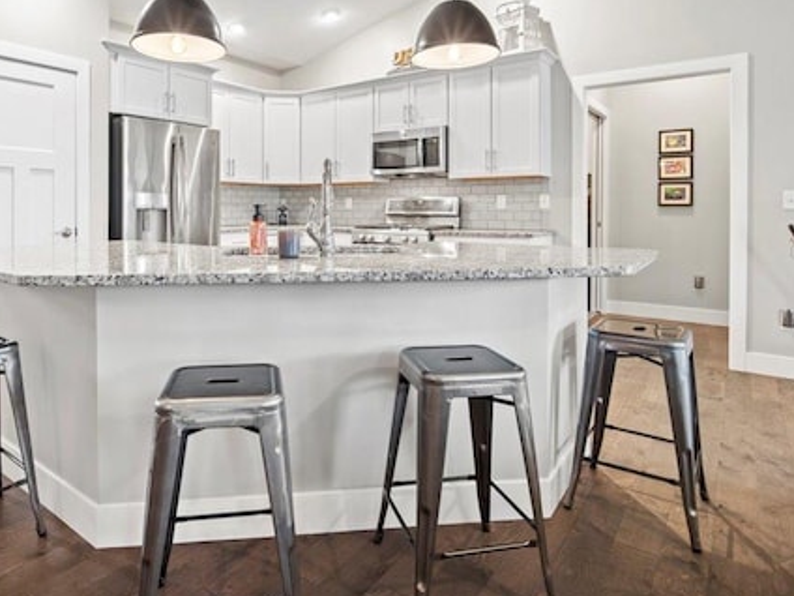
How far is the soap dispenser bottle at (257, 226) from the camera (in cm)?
221.9
